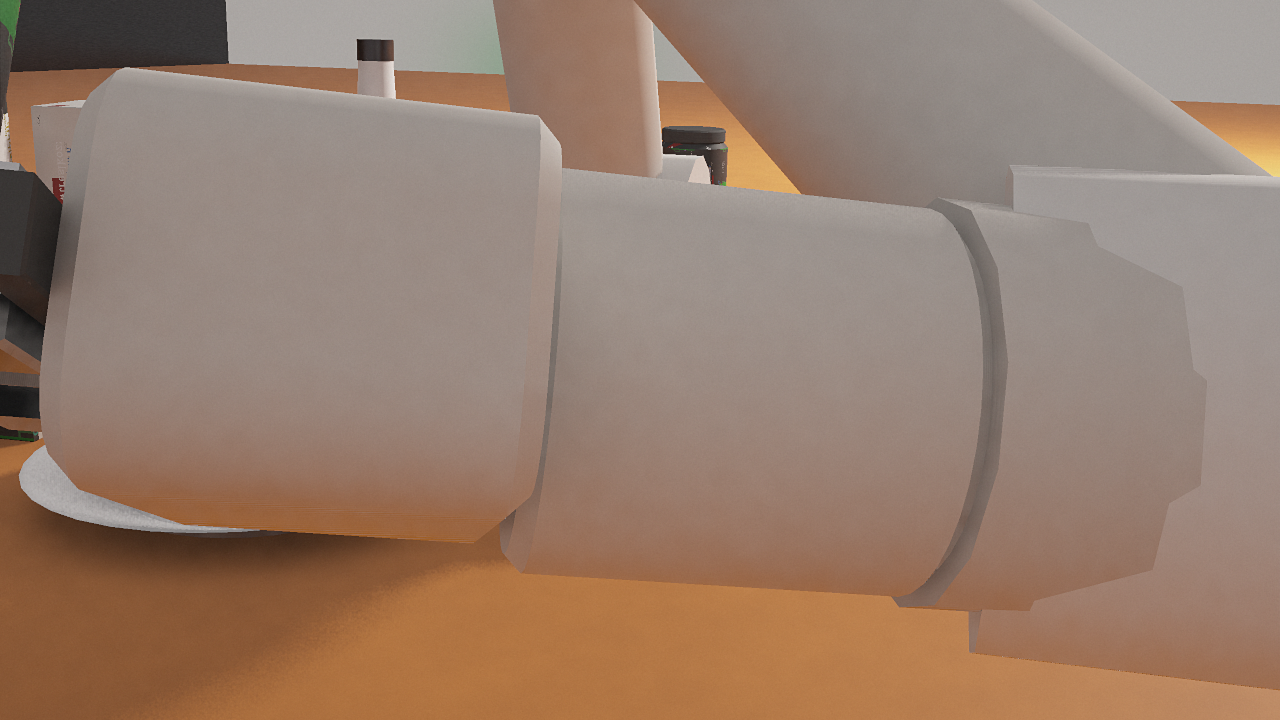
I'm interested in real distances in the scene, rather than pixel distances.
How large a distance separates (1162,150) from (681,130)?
1.232 metres

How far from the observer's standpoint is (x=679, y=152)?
1.472 m

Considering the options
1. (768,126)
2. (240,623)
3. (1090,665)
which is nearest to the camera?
(1090,665)

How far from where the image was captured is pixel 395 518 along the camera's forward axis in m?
0.196

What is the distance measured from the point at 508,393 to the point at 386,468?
0.018 metres

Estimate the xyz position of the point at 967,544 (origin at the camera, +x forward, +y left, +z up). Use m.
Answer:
(0.214, -0.052, -0.029)

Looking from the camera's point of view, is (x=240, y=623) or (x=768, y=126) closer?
(x=768, y=126)

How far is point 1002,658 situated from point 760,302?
39.8 cm

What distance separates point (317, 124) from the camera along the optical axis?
172mm

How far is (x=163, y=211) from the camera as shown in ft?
0.539

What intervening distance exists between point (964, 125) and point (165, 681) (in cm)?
38.7

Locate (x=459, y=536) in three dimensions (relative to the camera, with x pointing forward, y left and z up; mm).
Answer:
(239, 32, -31)

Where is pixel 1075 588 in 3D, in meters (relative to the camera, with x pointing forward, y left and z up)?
(0.221, -0.072, -0.038)

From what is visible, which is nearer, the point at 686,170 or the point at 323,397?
the point at 323,397

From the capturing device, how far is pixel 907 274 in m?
0.210

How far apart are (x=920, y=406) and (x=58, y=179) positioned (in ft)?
4.020

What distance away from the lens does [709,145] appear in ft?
4.838

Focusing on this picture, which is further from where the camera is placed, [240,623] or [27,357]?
[240,623]

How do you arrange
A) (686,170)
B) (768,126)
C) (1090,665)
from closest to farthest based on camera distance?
(1090,665) < (768,126) < (686,170)

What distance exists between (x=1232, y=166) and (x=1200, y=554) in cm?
8.4

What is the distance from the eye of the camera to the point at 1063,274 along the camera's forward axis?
0.699 feet

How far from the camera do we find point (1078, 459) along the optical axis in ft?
0.678

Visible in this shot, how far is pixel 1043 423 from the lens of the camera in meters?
0.206
